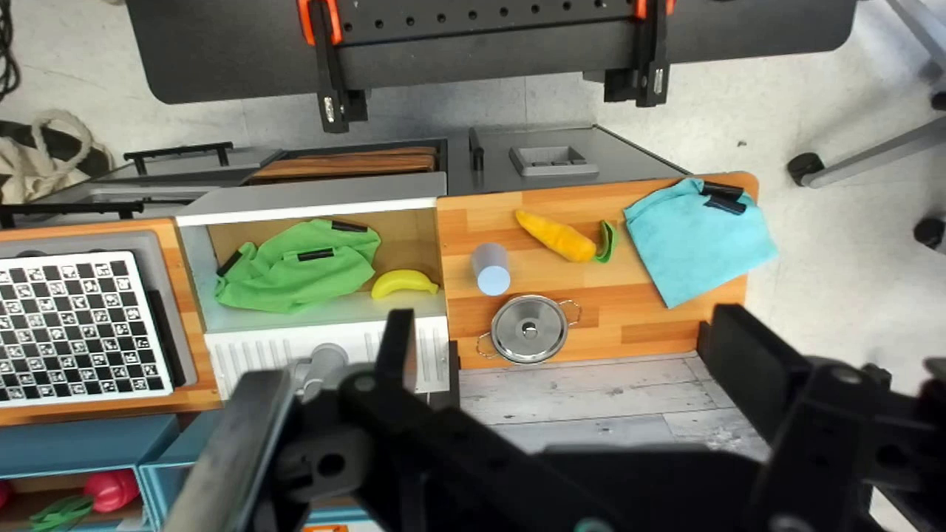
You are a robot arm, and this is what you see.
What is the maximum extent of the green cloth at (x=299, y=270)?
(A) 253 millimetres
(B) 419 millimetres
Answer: A
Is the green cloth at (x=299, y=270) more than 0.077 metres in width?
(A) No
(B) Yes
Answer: B
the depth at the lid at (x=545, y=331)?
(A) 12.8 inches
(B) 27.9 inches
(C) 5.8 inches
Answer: B
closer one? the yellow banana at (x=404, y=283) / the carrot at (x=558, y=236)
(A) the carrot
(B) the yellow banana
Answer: A
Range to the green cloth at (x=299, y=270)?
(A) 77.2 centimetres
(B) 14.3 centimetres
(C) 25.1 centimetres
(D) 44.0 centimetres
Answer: A
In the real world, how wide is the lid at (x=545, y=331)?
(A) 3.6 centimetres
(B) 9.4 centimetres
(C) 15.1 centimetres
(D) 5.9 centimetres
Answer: B
